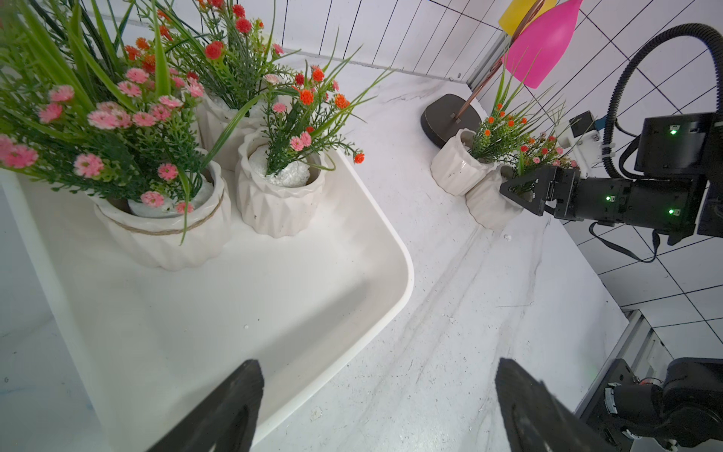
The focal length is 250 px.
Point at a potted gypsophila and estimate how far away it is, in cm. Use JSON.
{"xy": [284, 159], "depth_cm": 22.1}
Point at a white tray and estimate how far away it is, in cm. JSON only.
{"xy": [156, 335], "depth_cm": 21.4}
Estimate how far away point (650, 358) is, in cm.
53.7
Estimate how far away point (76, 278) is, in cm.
20.7
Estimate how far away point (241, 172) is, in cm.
23.7
